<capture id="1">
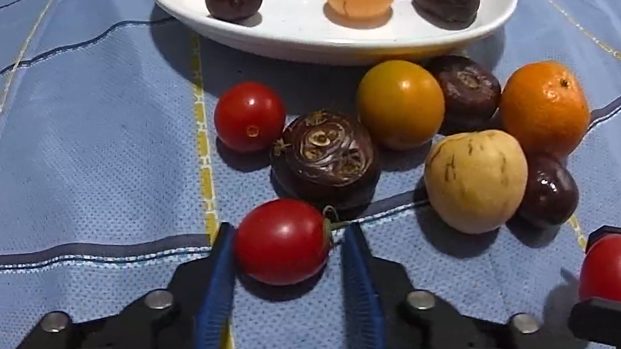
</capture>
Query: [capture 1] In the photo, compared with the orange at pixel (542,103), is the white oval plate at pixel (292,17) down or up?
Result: up
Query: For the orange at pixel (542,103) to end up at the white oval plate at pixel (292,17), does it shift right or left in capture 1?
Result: left
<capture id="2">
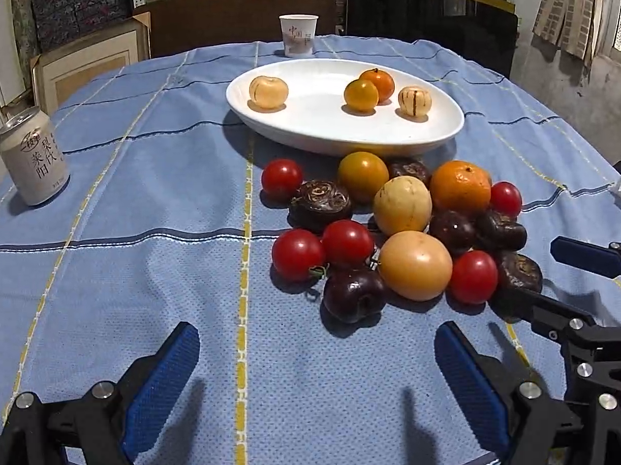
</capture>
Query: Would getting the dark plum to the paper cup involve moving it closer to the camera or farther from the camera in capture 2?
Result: farther
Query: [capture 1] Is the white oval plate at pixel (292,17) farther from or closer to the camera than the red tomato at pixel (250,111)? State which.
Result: farther
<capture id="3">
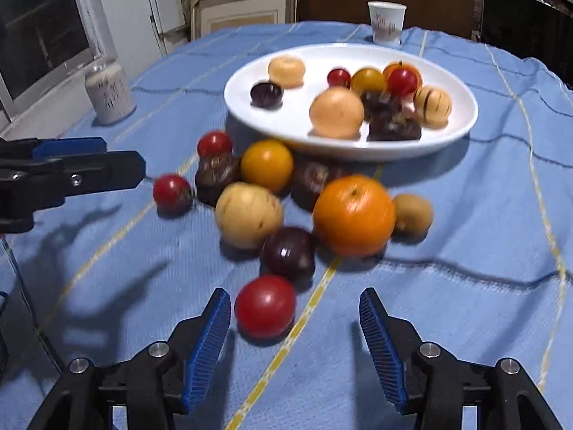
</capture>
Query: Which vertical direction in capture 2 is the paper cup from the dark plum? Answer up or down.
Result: up
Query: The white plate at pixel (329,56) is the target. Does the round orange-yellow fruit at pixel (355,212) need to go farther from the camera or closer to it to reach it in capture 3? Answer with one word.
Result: farther
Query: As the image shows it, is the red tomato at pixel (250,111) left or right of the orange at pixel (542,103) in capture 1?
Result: left
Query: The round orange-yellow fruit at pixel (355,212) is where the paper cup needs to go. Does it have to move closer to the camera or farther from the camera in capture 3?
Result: closer
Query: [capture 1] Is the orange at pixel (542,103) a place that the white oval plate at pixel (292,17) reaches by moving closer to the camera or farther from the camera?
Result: closer
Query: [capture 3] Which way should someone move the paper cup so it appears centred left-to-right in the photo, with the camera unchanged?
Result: left
